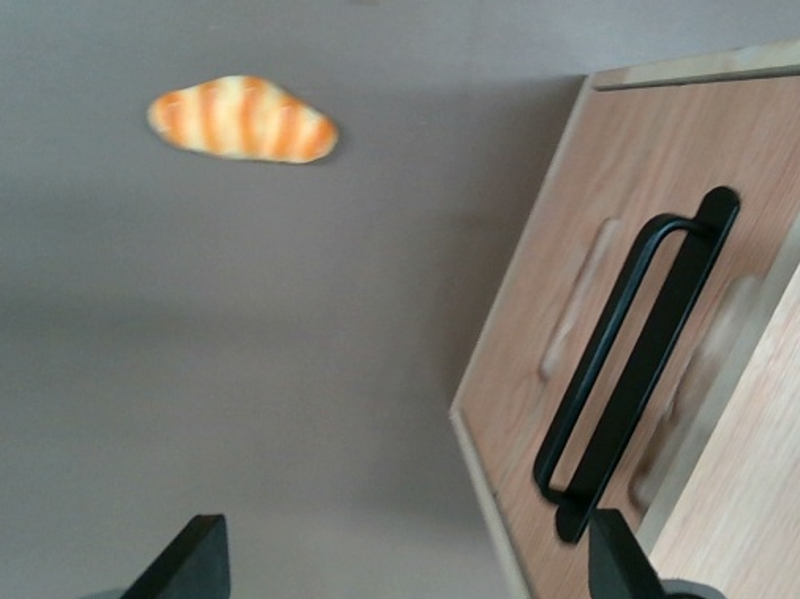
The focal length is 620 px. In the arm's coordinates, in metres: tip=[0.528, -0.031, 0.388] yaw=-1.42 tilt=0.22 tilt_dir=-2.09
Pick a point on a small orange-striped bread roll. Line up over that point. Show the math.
Small orange-striped bread roll: pixel (233, 117)
Going straight down, the gripper lands at: (355, 225)
Error right in the image ≈ -0.086 m
Error up in the image ≈ 0.091 m
Image right, in the arm's axes = (cos(yaw), sin(yaw)) = (cos(-1.42), sin(-1.42)) = (0.150, -0.989)
Image up, in the arm's axes = (-sin(yaw), cos(yaw)) = (0.989, 0.150)
Move = error right * image right + error up * image up = -0.086 * (0.150, -0.989) + 0.091 * (0.989, 0.150) = (0.077, 0.099) m
New position = tip + move = (0.528, -0.031) + (0.077, 0.099) = (0.605, 0.068) m
Distance to move = sqrt(0.077^2 + 0.099^2) = 0.125 m
Lined up to begin with (within 0.02 m)? 0.125 >= 0.02, so no
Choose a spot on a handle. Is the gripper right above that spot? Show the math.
Handle: pixel (707, 228)
Going straight down, the gripper lands at: (355, 225)
Error right in the image ≈ 0.162 m
Error up in the image ≈ 0.041 m
Image right, in the arm's axes = (cos(yaw), sin(yaw)) = (cos(-1.42), sin(-1.42)) = (0.150, -0.989)
Image up, in the arm's axes = (-sin(yaw), cos(yaw)) = (0.989, 0.150)
Move = error right * image right + error up * image up = 0.162 * (0.150, -0.989) + 0.041 * (0.989, 0.150) = (0.065, -0.154) m
New position = tip + move = (0.528, -0.031) + (0.065, -0.154) = (0.593, -0.185) m
Distance to move = sqrt(0.065^2 + (-0.154)^2) = 0.167 m
Lined up (within 0.02 m)? 0.167 >= 0.02, so no
